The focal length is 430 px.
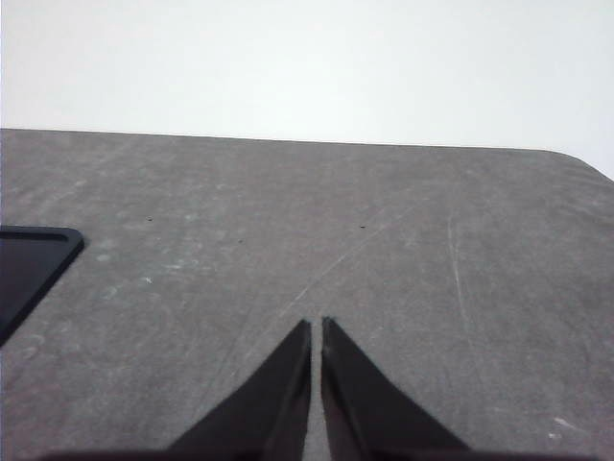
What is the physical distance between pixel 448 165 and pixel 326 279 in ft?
1.188

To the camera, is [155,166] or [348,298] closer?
[348,298]

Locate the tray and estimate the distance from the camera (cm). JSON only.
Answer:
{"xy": [29, 264], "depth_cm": 37.3}

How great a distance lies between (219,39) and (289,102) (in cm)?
13.6

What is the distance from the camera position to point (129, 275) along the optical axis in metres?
0.374

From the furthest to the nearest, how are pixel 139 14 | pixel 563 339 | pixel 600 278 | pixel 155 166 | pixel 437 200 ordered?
pixel 139 14
pixel 155 166
pixel 437 200
pixel 600 278
pixel 563 339

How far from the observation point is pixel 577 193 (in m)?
0.584

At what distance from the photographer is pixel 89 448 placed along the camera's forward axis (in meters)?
0.235

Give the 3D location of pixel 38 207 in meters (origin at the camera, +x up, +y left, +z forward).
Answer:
(0.023, 0.299, 0.472)

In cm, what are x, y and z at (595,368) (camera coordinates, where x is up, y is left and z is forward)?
(-9.8, -19.7, 30.6)

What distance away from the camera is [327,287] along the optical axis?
371 millimetres

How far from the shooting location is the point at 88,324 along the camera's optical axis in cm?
31.9

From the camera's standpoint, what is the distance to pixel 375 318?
1.115 ft

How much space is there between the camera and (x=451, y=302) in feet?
1.193

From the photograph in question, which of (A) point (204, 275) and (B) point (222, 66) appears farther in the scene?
(B) point (222, 66)

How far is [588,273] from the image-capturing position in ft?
1.357

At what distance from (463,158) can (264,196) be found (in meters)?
0.345

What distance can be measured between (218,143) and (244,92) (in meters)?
0.090
